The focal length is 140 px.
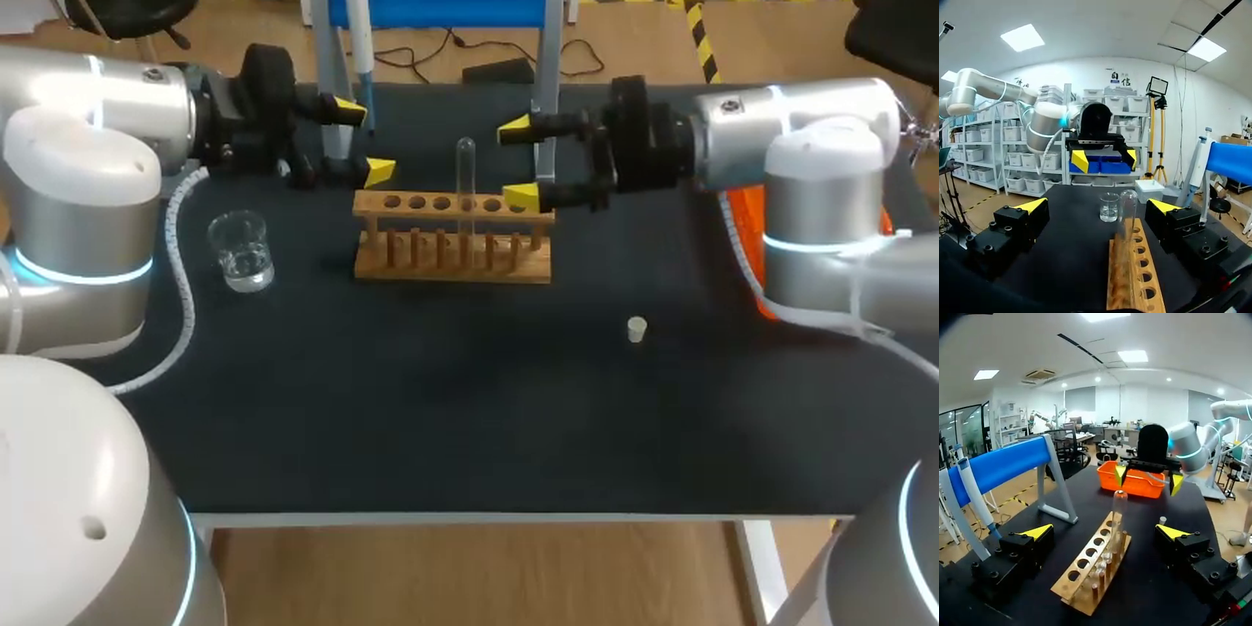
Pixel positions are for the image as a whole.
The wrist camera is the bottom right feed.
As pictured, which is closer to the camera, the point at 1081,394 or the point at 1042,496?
the point at 1042,496

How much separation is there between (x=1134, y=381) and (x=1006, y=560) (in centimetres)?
533.8

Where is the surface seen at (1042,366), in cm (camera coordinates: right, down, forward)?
(-142.1, -268.4, 267.6)

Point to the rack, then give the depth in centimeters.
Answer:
(1089, 568), 19.2 centimeters

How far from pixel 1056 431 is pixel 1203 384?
4.35 metres

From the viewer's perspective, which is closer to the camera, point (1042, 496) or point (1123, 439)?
point (1042, 496)

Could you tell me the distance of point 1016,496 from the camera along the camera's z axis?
1931mm

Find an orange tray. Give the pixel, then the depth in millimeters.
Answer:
[1132, 481], 544 millimeters

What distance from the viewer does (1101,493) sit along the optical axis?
1.914ft

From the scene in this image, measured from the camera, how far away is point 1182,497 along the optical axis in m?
0.53

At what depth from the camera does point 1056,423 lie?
299.1 centimetres

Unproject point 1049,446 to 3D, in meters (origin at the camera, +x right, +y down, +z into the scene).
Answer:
(-0.124, -0.063, 0.355)

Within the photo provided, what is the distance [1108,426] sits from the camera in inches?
174.81

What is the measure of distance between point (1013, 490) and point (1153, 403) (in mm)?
4979

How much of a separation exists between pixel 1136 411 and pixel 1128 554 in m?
5.18

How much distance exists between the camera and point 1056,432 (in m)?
1.76

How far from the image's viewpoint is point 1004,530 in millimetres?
356

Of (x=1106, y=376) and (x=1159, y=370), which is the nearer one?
(x=1159, y=370)

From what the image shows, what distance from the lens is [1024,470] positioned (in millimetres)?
287
